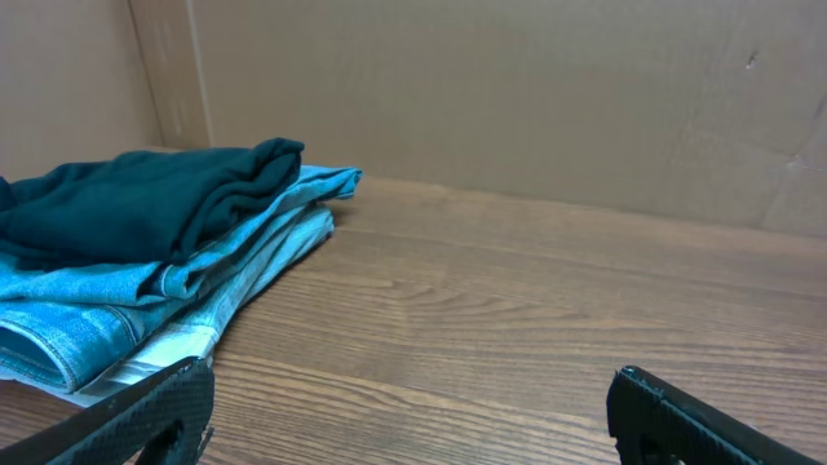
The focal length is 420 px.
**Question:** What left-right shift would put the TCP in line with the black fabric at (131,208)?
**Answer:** 17.6 centimeters to the left

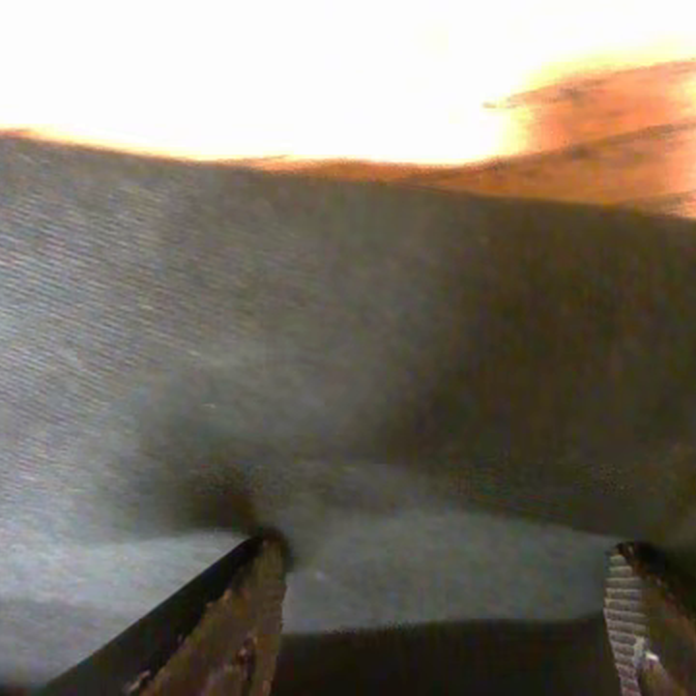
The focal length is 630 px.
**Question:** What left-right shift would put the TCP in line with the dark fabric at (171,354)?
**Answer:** 3.4 centimeters to the left

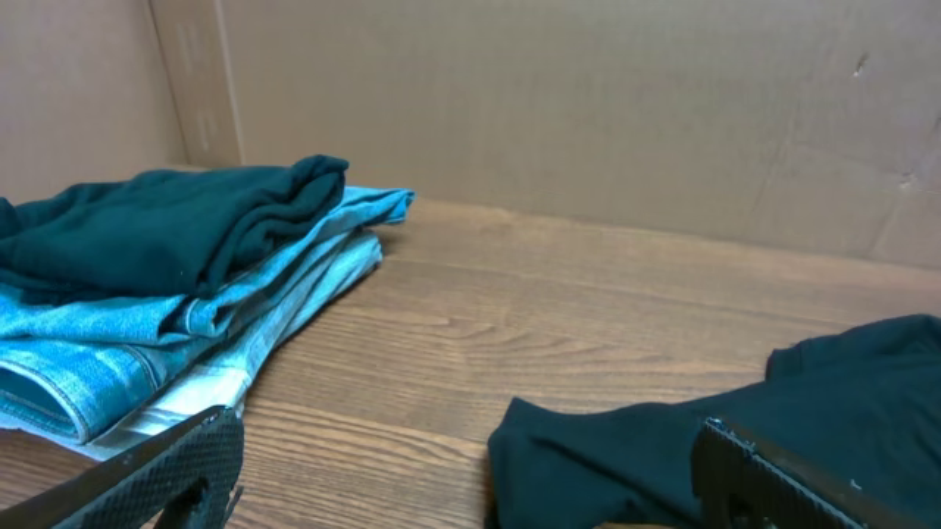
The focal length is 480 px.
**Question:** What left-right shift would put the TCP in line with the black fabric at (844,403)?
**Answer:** 26.0 centimeters to the right

